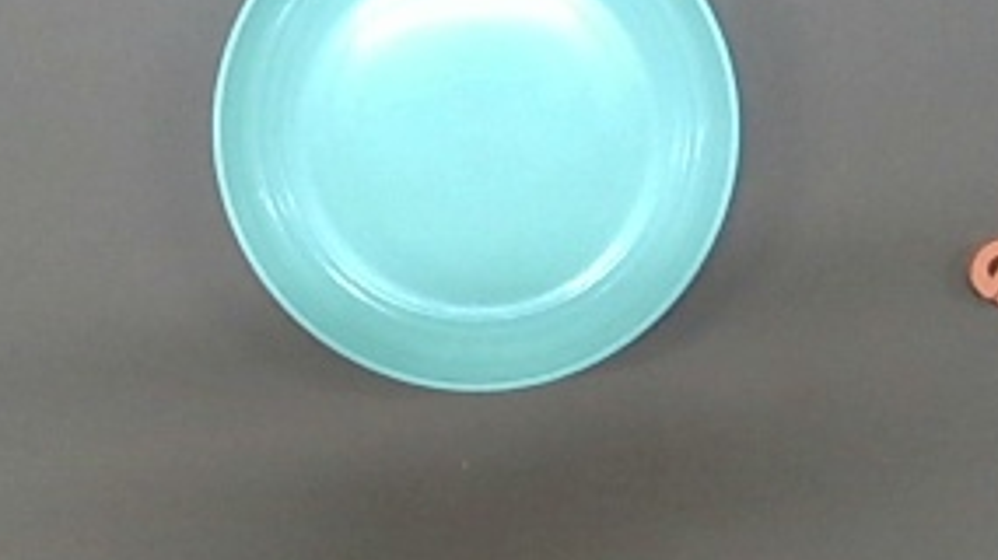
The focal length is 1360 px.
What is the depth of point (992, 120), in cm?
52.6
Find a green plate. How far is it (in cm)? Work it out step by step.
Pixel: (481, 124)
Edges: (211, 129), (740, 129)
Size in the image = 740 − 211 = 529 px
Real size ≈ 19.8 cm
Depth = focal length × real size / size in the image = 1360 × 19.8 / 529 = 50.9 cm
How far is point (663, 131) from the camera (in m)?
0.523
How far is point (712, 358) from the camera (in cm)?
54.0
